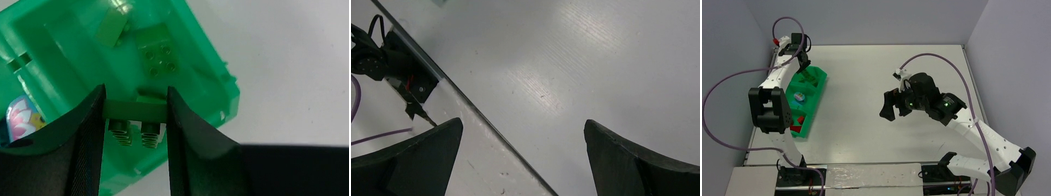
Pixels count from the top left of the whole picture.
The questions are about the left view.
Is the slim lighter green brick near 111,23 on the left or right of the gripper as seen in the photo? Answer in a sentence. In this image, the slim lighter green brick near 111,23 sits on the gripper's left.
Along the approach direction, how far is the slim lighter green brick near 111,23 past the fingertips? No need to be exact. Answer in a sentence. For the fingertips to be even with the slim lighter green brick near 111,23, the arm must advance 10 cm.
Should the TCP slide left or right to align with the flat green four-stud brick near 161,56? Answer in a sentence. Measured against the claw, the flat green four-stud brick near 161,56 lies right.
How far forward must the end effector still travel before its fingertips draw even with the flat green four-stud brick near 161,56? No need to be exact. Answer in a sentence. Depth-wise, along the approach, the flat green four-stud brick near 161,56 lies in front of the fingers by 8 cm.
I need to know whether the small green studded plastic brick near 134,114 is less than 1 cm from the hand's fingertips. No
